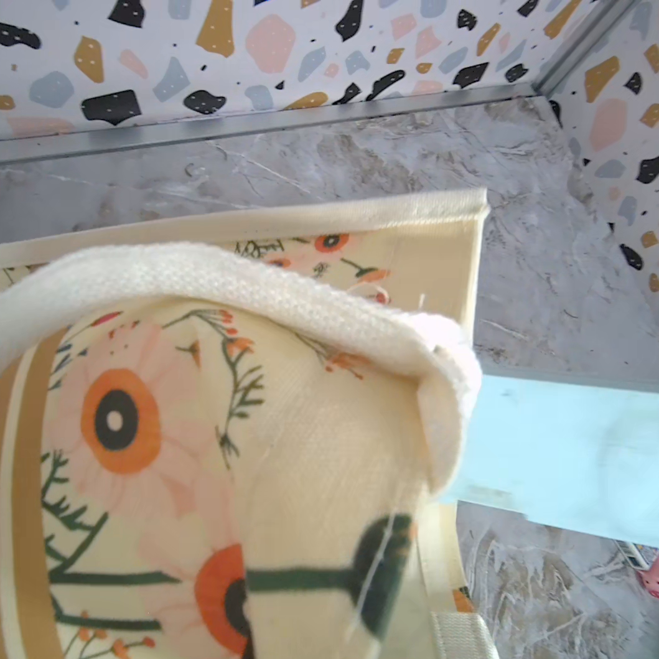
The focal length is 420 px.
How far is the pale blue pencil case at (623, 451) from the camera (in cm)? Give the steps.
Real size ~ 5.9 cm
Edges: (606, 537), (637, 389)
Size in the image = sqrt((637 - 606)**2 + (537 - 389)**2) = 151 px
Depth = focal length * real size / size in the image = 420 * 5.9 / 151 = 16.4 cm
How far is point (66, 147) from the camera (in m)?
0.408
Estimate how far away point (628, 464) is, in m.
0.170
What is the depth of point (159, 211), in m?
0.416
